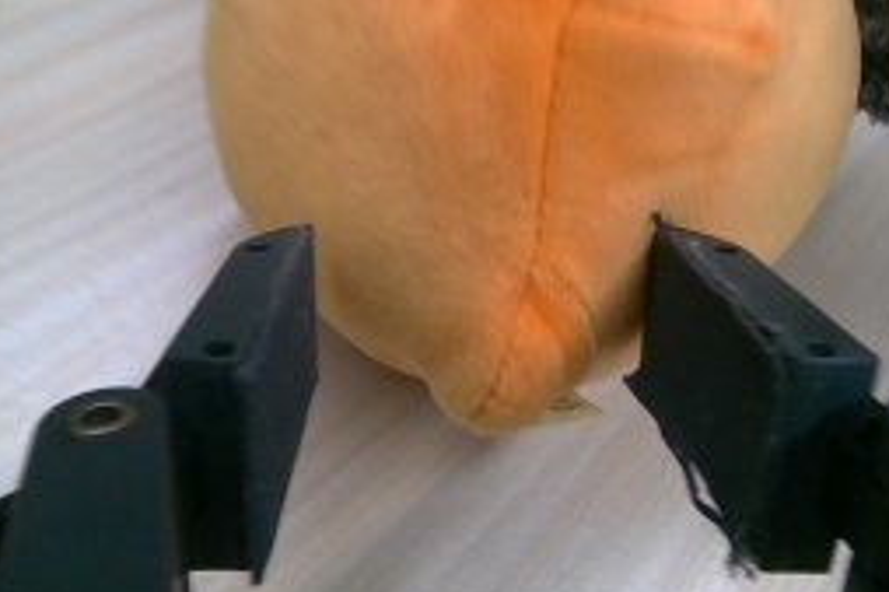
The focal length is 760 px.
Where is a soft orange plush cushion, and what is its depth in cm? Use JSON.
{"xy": [530, 47], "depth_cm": 10.8}
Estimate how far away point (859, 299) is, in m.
0.22
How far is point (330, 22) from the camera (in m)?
0.10
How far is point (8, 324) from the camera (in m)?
0.15
